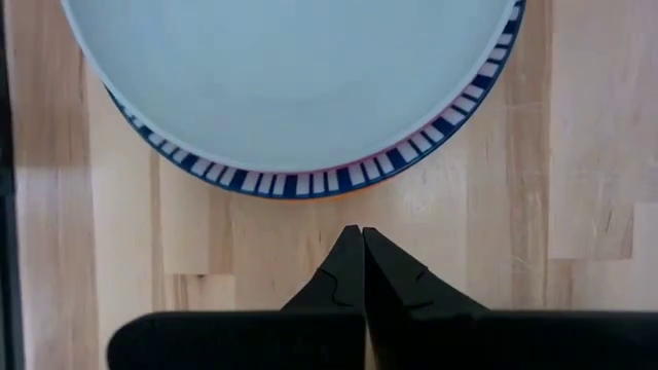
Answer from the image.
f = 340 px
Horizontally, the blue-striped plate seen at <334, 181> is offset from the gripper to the left.
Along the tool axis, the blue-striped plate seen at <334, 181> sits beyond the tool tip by five centimetres.
